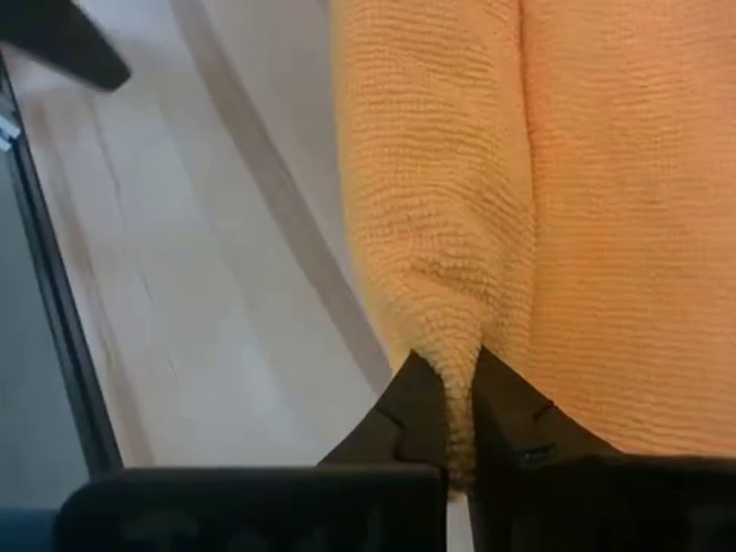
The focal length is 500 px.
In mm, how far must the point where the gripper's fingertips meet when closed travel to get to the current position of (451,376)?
21

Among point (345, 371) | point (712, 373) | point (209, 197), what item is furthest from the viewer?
point (209, 197)

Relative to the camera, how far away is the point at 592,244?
12.0 cm

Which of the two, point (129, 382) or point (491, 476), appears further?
point (129, 382)

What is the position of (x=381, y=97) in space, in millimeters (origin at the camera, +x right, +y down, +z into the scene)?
(3, -41, 113)

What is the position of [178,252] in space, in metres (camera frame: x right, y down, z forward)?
(-0.078, -0.010, 0.208)

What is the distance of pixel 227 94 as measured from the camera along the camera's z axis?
199 millimetres

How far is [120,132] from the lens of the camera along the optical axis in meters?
0.237

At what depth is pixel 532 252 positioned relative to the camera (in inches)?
4.64

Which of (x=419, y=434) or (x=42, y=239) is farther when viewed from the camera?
(x=42, y=239)

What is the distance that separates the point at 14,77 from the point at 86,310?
16.4 centimetres

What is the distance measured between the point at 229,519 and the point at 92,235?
24.3 centimetres

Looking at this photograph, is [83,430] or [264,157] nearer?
[264,157]

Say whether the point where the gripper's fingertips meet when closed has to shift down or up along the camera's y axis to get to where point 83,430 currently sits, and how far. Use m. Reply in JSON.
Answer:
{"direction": "down", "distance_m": 0.053}

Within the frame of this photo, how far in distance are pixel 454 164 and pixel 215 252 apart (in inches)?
4.60

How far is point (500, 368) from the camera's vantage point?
3.54 inches

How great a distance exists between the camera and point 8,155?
0.296 m

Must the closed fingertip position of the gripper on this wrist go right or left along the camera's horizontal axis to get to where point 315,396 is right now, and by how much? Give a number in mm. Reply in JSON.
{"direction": "left", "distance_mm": 32}

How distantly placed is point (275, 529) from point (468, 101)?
10.3cm

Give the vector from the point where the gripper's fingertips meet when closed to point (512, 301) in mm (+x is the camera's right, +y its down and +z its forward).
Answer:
(18, -13, 4)

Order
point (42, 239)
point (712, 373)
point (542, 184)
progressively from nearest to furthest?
point (712, 373) → point (542, 184) → point (42, 239)

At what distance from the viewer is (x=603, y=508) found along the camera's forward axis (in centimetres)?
4.0

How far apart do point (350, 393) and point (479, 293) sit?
2.66 inches

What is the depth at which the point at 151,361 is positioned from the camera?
0.212 meters

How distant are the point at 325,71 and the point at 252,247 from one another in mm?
68

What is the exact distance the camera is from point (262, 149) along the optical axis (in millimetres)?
186

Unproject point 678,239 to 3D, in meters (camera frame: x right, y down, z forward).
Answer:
(0.071, -0.008, 0.111)
